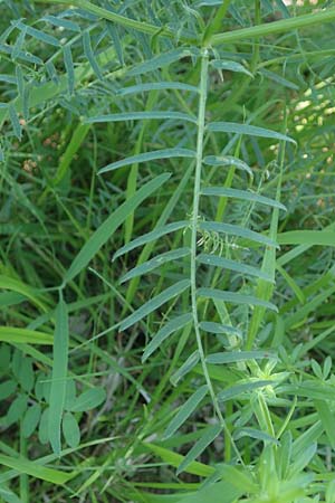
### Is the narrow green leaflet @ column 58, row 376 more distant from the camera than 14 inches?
yes

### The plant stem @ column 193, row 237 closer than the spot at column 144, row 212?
yes

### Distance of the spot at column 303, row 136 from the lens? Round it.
66 centimeters

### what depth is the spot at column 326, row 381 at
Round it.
51 centimeters

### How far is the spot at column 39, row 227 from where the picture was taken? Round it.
69 centimeters

